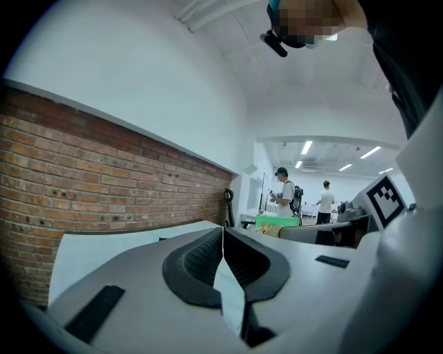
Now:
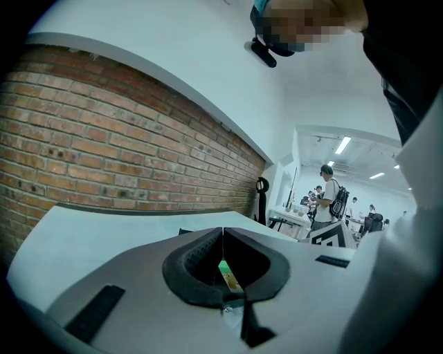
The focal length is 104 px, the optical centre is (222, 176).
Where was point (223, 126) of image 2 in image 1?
[187, 154]
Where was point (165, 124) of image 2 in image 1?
[140, 163]
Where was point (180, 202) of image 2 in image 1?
[158, 219]
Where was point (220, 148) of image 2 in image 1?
[186, 172]
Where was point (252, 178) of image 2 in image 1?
[220, 190]
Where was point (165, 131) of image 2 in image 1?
[141, 167]
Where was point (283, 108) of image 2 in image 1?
[245, 124]
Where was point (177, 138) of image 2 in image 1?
[150, 171]
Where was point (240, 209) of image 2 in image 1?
[212, 218]
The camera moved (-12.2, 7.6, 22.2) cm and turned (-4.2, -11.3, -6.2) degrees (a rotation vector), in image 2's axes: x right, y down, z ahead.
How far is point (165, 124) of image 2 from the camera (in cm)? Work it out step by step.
Match in image 1: (140, 163)
Lens distortion: too large to triangulate
Depth ~ 47.1 cm
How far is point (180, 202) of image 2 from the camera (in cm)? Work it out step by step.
Match in image 1: (158, 219)
Lens distortion: too large to triangulate
Depth ~ 62.4 cm
